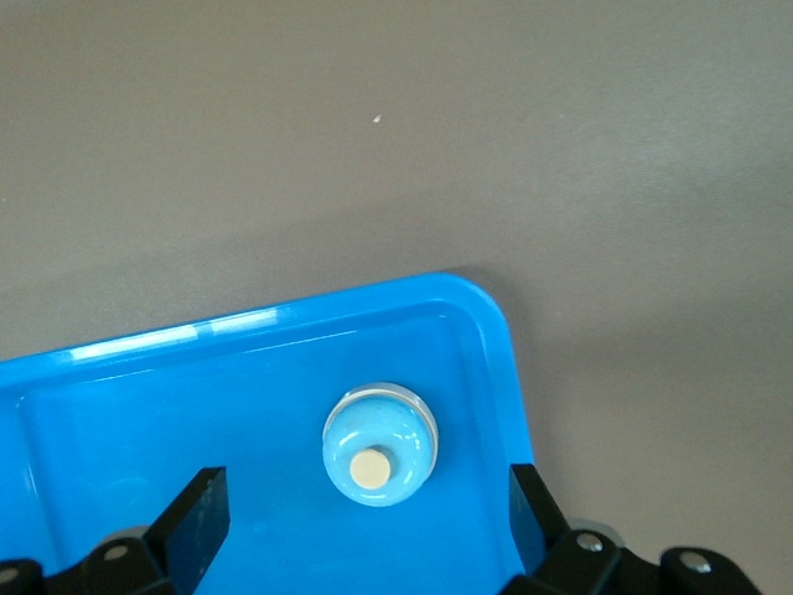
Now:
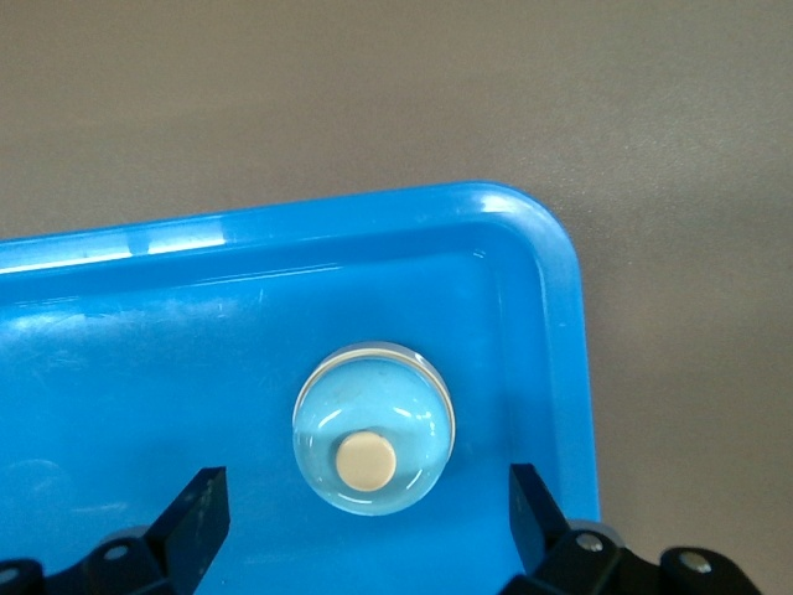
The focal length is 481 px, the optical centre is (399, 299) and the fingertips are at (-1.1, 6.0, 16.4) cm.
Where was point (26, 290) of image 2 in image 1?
[125, 367]
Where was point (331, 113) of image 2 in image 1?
[333, 224]
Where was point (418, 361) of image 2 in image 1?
[406, 395]
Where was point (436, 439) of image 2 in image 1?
[421, 451]
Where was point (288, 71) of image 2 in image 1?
[300, 197]
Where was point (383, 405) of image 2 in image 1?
[380, 430]
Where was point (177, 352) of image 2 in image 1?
[240, 398]
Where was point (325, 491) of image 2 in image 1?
[346, 490]
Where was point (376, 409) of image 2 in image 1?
[375, 433]
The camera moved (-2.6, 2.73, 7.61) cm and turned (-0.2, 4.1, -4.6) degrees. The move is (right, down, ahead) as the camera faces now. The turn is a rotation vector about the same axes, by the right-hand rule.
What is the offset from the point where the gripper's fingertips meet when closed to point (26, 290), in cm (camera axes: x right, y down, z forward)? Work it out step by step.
In image 1: (125, 367)
Lens distortion: small
Corrected for the turn = (125, 367) rotated by (0.2, -4.1, 4.6) degrees = (73, 344)
Disparity in y = 344 - 290 = 54 px
Pixels from centre = 344 - 299 = 45 px
Depth = (focal length * move down - pixels from centre * move ahead) / disparity = (481 * 2.73 - 45 * 7.61) / 54 = (1313.13 - 342.45) / 54 = 970.68 / 54 = 18.0 cm
Right of the camera: about -14.2 cm
Down from the camera: about -0.3 cm
From the fingertips = (right, down, depth) - fingertips = (-14.2, -0.3, 18.0) - (-1.1, 6.0, 16.4) = (-13.1, -6.3, 1.6) cm
Would the fingertips close on that exact spot? no
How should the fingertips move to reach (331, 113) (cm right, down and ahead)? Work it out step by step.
In image 1: (333, 224)
Lens distortion: small
Corrected for the turn = (333, 224) rotated by (0.2, -4.1, 4.6) degrees = (304, 215)
Disparity in y = 215 - 113 = 102 px
Pixels from centre = 215 - 299 = -84 px
Depth = (focal length * move down - pixels from centre * move ahead) / disparity = (481 * 2.73 - (-84) * 7.61) / 102 = (1313.13 - (-639.24)) / 102 = 1952.37 / 102 = 19.1 cm
Right of the camera = (x - centre x) * depth / focal length = (331 - 399) * 19.1 / 481 = -2.7 cm
Down from the camera = (y - centre y) * depth / focal length = (113 - 299) * 19.1 / 481 = -7.4 cm
From the fingertips = (right, down, depth) - fingertips = (-2.7, -7.4, 19.1) - (-1.1, 6.0, 16.4) = (-1.6, -13.4, 2.7) cm
Would the fingertips close on that exact spot? no
